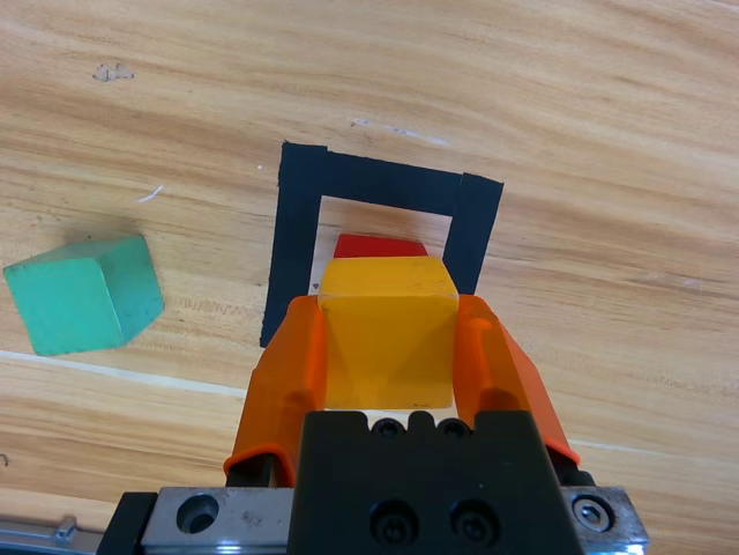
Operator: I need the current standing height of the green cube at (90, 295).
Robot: 4.1 centimetres.
